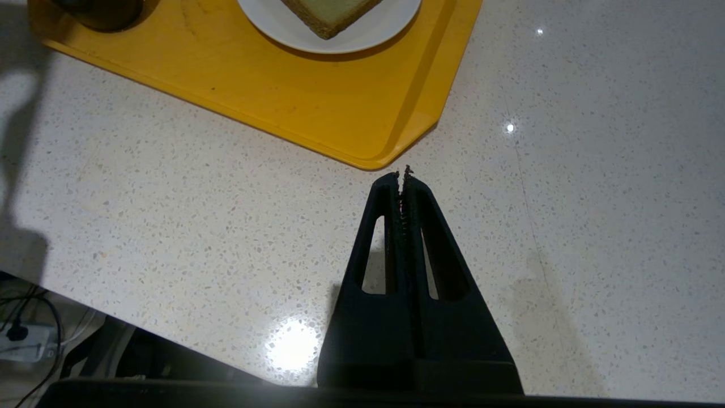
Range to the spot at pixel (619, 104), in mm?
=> About 388mm
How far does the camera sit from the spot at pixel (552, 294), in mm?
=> About 332mm
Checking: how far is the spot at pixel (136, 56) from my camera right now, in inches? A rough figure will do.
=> About 14in
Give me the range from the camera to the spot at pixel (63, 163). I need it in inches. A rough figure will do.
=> About 13in
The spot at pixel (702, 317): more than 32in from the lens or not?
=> No
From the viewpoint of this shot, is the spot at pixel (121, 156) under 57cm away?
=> Yes
